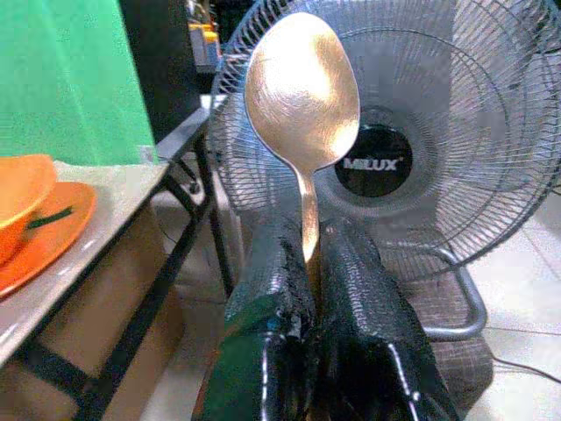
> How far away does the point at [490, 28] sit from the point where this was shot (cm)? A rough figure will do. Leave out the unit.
33
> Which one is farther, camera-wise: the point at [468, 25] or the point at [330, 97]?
point at [468, 25]
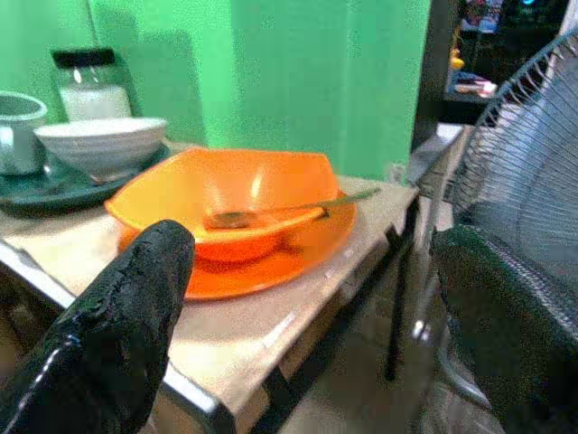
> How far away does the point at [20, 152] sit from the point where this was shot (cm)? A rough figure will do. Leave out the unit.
44
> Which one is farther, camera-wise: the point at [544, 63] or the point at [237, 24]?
point at [237, 24]
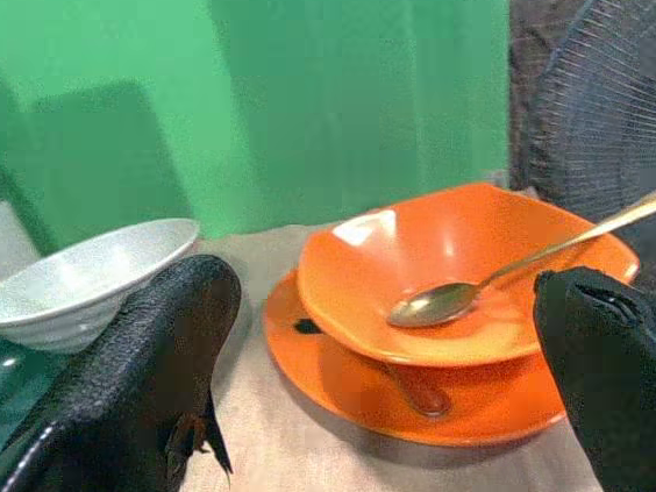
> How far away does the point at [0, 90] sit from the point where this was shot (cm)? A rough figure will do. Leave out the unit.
45
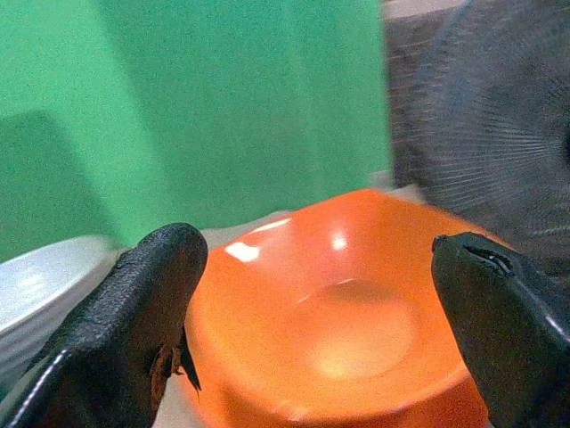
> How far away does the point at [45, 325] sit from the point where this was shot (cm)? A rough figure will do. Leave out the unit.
23
